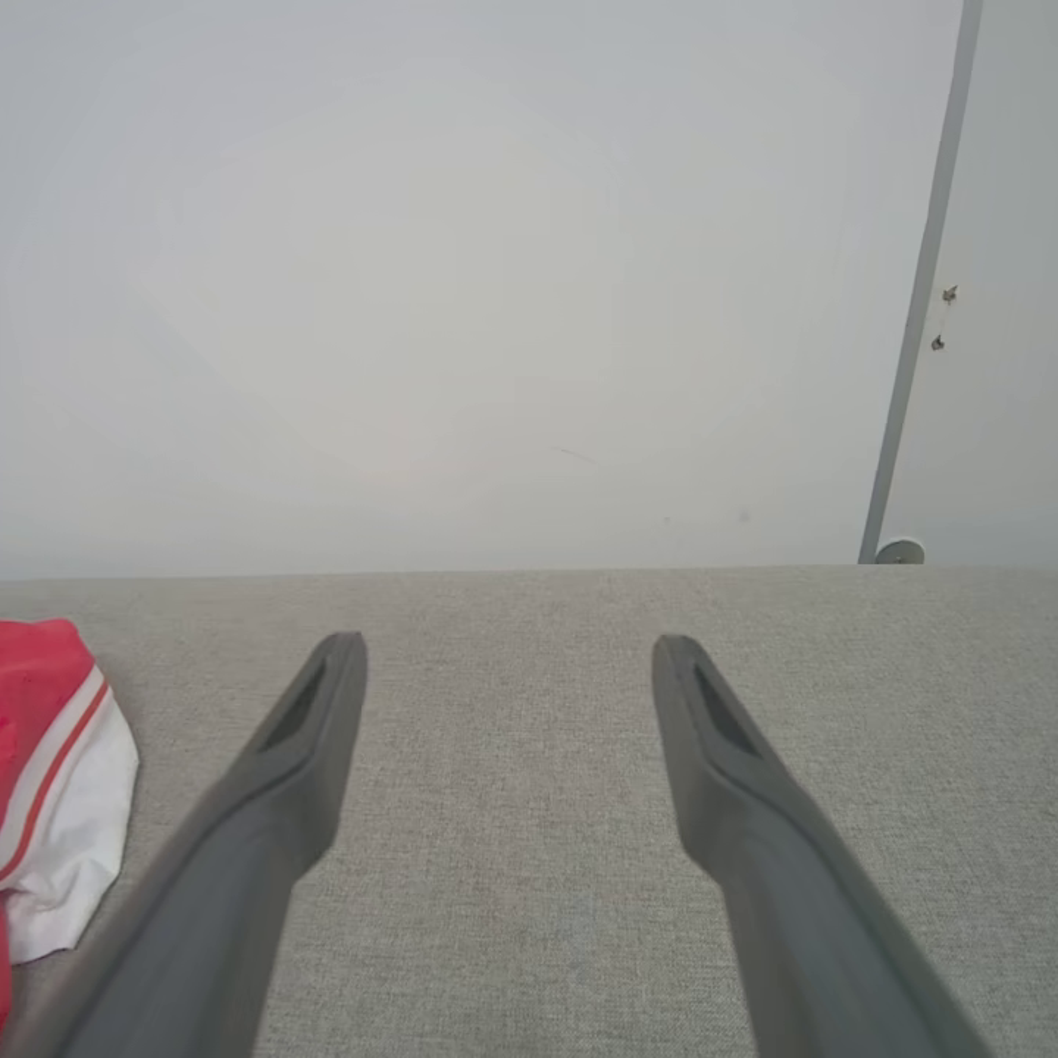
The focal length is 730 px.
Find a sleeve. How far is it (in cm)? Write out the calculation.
Location: (49, 861)
Edges: (13, 790), (120, 854)
Size in pixels = sqrt((120 - 13)^2 + (854 - 790)^2) = 125 px
Actual size ≈ 4.5 cm
Depth = focal length * actual size / size in pixels = 730 * 4.5 / 125 = 26.3 cm
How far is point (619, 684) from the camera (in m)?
0.345
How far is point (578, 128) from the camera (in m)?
0.482
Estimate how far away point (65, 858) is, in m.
0.256
